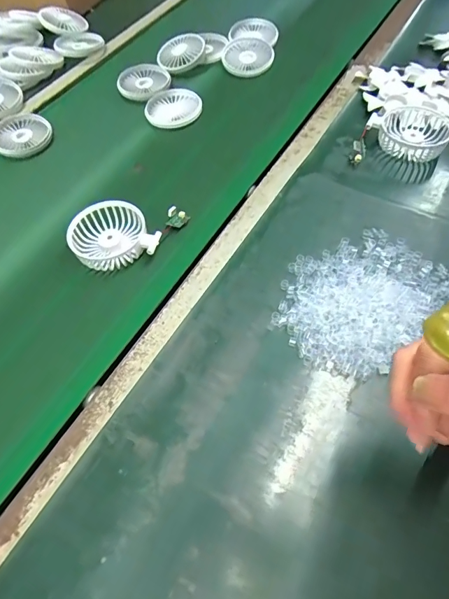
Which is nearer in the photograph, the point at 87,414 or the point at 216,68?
the point at 87,414

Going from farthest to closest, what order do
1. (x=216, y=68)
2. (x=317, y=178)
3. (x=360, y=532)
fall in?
1. (x=216, y=68)
2. (x=317, y=178)
3. (x=360, y=532)

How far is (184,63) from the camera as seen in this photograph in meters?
0.714

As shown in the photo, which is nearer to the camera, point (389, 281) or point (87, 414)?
point (87, 414)

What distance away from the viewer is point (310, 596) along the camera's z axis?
0.298 m

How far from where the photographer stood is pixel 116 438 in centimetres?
35.6

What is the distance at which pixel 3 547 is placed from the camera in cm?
32.0

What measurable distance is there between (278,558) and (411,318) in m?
0.240

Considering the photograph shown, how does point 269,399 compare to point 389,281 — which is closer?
point 269,399

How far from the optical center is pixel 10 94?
658 millimetres

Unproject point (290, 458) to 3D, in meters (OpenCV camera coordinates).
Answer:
(0.056, 0.135, 0.344)

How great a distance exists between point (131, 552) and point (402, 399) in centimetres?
22.8

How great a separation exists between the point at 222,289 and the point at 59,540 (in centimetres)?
26.3

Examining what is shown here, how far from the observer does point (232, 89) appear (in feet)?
2.061

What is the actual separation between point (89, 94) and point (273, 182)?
353 millimetres

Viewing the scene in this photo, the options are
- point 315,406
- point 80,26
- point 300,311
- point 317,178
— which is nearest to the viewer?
point 315,406

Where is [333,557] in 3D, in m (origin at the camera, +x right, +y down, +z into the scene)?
(0.084, 0.199, 0.312)

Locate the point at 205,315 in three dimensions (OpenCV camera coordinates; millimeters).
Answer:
(-20, 16, 418)

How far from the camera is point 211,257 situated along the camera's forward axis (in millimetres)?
466

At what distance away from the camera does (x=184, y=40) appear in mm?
685

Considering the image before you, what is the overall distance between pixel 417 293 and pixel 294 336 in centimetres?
13.6

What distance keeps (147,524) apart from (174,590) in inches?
1.91

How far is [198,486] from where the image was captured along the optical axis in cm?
33.5
